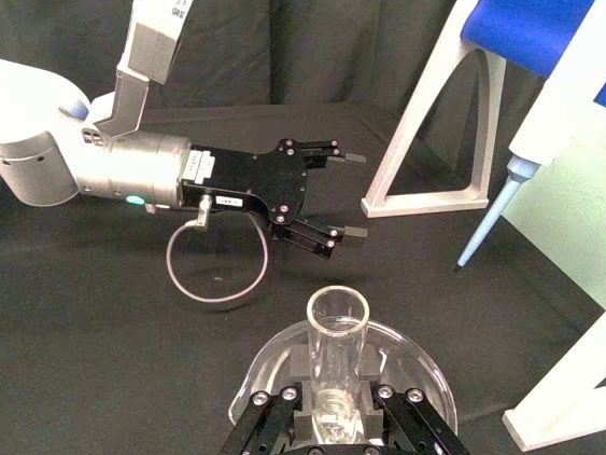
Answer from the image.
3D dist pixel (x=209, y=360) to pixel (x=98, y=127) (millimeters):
191
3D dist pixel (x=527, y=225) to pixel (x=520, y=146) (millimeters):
652
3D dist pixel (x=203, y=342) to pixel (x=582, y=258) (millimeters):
705
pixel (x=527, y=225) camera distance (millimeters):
853
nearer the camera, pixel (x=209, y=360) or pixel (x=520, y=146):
pixel (x=520, y=146)
